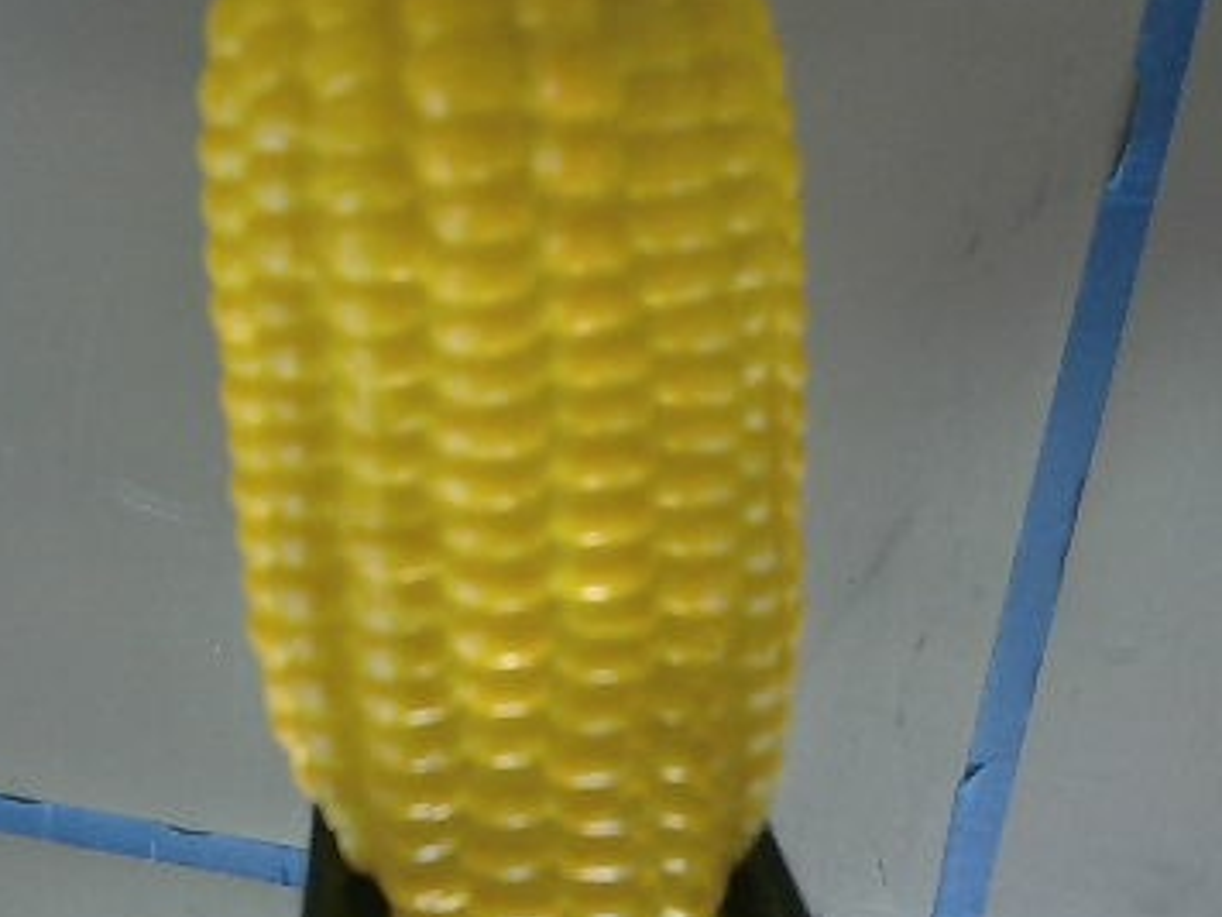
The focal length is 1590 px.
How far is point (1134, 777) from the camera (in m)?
0.33
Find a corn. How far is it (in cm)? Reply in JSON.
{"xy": [502, 135], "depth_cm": 12.1}
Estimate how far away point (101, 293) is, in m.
0.33
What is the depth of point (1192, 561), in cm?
31.4
